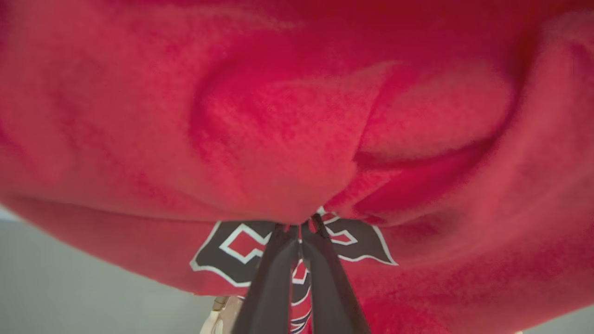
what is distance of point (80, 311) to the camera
approx. 24.0 centimeters
